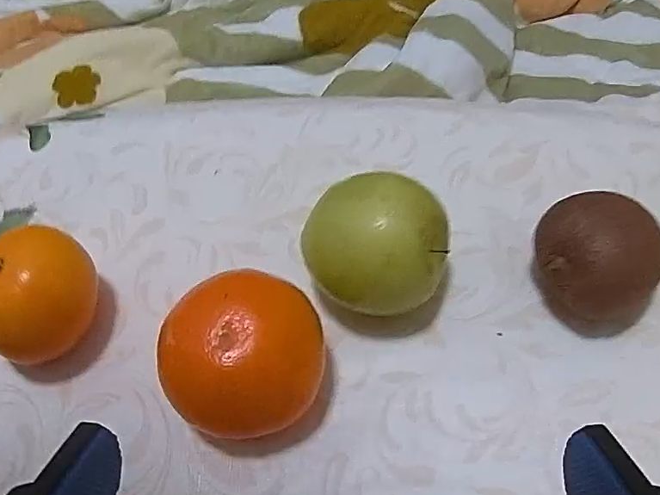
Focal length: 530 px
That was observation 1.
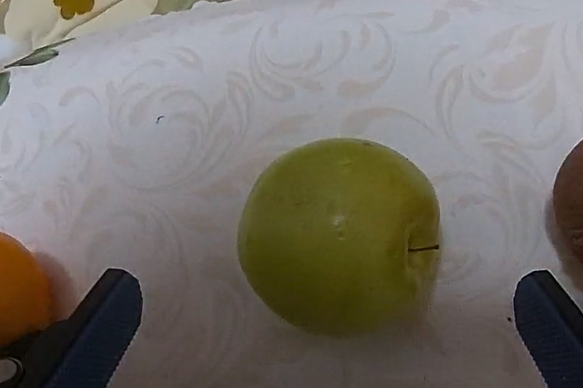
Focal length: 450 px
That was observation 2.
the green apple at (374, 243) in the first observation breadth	5.4 centimetres
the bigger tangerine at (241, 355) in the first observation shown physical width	5.6 centimetres
